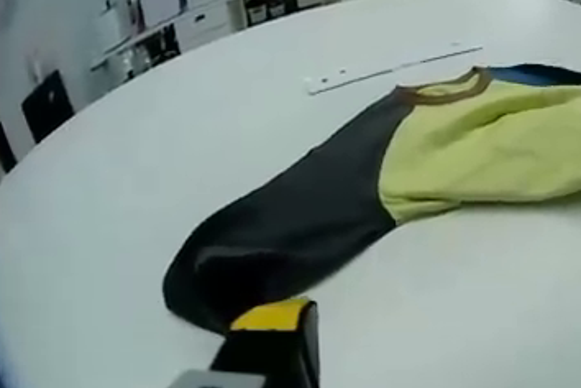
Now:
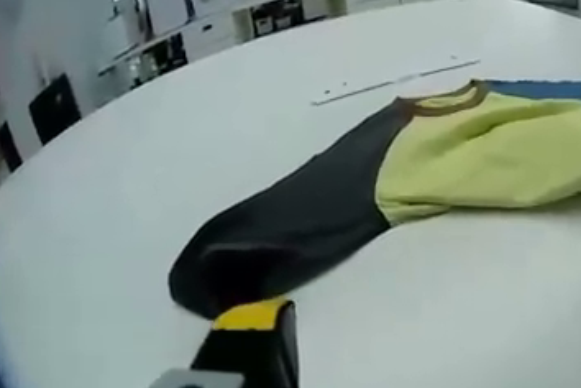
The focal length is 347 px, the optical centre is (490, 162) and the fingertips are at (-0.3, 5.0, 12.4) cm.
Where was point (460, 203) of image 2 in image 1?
[469, 198]
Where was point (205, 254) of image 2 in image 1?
[200, 260]
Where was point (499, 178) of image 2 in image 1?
[510, 170]
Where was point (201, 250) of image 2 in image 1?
[196, 254]
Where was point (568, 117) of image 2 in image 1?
[579, 105]
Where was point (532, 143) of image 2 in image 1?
[543, 133]
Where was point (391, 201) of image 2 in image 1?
[396, 197]
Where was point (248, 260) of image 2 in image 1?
[245, 266]
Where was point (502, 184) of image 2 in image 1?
[513, 177]
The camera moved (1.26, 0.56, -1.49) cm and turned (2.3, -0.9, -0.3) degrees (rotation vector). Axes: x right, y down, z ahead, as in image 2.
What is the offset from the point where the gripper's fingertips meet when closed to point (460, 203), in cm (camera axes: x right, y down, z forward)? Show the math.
Match in image 1: (469, 198)
Lens distortion: small
Without the rotation = (469, 198) rotated by (-2.3, 0.9, 0.3) degrees = (474, 212)
Parallax in x = 474 - 460 = 14 px
Pixels from centre = 474 - 490 = -16 px
Depth = (focal length * move right - pixels from centre * move ahead) / parallax = (347 * 1.26 - (-16) * (-1.49)) / 14 = (437.22 - 23.84) / 14 = 413.38 / 14 = 29.5 cm
Right of the camera = (x - centre x) * depth / focal length = (460 - 490) * 29.5 / 347 = -2.6 cm
Down from the camera = (y - centre y) * depth / focal length = (203 - 162) * 29.5 / 347 = 3.5 cm
Offset = (right, down, depth) - fingertips = (-2.6, 3.5, 29.5) - (-0.3, 5.0, 12.4) = (-2.3, -1.5, 17.1) cm
Between the fingers? no
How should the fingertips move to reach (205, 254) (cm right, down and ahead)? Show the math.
Match in image 1: (200, 260)
Lens distortion: too large to triangulate
Depth by eye ≈ 18.4 cm
Right of the camera ≈ -20.9 cm
Down from the camera ≈ 6.7 cm
Offset = (right, down, depth) - fingertips = (-20.9, 6.7, 18.4) - (-0.3, 5.0, 12.4) = (-20.6, 1.7, 6.0) cm
Between the fingers? no
